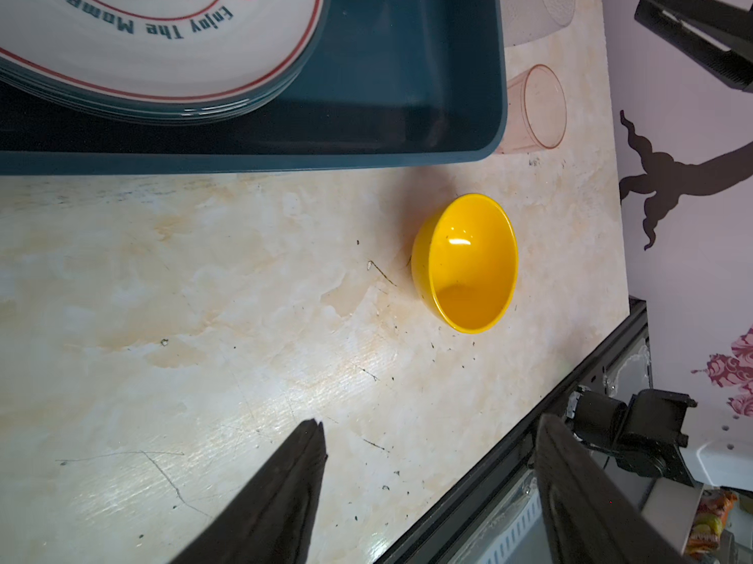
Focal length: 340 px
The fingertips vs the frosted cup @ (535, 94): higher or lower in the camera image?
In the camera image, the fingertips appear lower than the frosted cup @ (535, 94).
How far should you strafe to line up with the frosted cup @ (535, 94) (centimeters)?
Lining my fingers up with the frosted cup @ (535, 94) takes a sideways move of 10.4 centimeters to the right.
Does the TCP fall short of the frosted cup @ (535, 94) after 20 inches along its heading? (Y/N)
N
